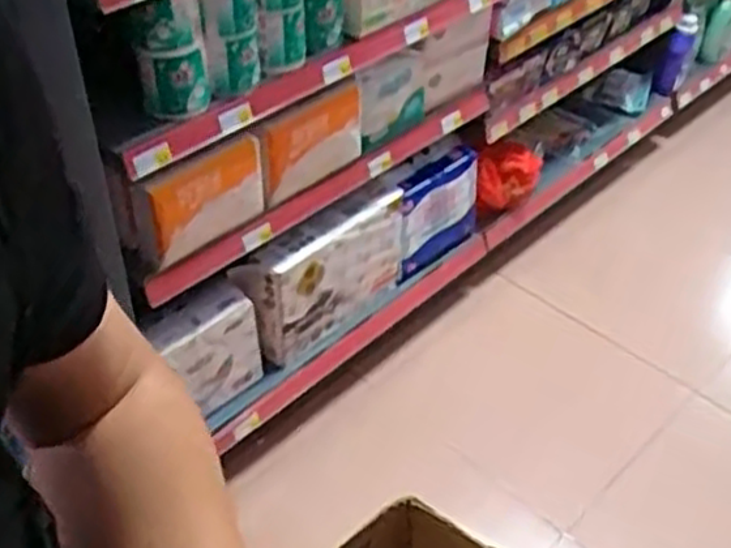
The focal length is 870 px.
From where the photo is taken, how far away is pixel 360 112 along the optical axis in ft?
5.081

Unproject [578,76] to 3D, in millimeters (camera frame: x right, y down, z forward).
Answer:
(499, -464, 2061)

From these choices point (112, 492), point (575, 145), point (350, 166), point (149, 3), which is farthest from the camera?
point (575, 145)

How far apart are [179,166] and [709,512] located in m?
1.365

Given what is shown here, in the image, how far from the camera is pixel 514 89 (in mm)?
1906

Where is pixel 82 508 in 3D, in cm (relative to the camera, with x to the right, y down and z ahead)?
(-14.3, 11.9, 43.2)

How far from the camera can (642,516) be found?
194.1 centimetres

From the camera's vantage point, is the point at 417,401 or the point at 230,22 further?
the point at 417,401

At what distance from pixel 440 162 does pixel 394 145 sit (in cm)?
21.9

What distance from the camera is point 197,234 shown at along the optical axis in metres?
1.367

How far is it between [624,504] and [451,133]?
91.4 centimetres

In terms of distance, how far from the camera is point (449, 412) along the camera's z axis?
236.9 centimetres

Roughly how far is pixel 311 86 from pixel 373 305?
24.36 inches

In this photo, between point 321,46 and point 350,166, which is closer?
point 321,46

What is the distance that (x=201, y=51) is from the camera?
1.195m

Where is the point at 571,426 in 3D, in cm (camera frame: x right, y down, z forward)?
(49.9, 37.0, 213.8)

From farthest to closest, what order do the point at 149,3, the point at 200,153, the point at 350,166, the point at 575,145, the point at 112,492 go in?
the point at 575,145 → the point at 350,166 → the point at 200,153 → the point at 149,3 → the point at 112,492

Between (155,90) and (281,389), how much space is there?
0.792m

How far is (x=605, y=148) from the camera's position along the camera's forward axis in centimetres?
234.5

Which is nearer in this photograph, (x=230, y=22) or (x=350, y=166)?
(x=230, y=22)

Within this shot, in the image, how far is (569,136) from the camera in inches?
90.18

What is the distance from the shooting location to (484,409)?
2291 millimetres

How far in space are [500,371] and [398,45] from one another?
1.049 metres
